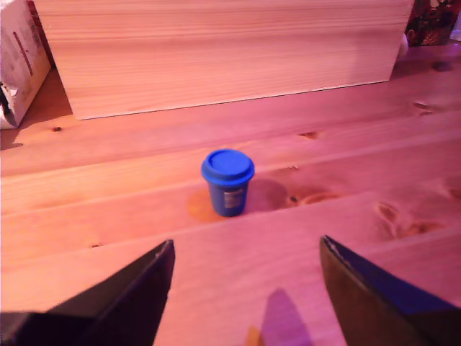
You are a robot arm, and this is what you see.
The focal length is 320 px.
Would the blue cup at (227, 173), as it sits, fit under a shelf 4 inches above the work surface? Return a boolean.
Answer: true
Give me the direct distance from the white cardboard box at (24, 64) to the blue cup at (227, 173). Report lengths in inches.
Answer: 11.4
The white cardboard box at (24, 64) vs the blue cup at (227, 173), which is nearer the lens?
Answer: blue cup
